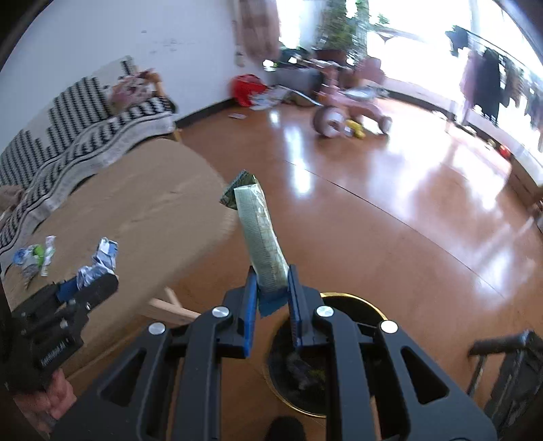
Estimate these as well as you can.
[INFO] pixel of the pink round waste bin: pink round waste bin not found
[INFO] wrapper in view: yes
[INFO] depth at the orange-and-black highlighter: no orange-and-black highlighter visible
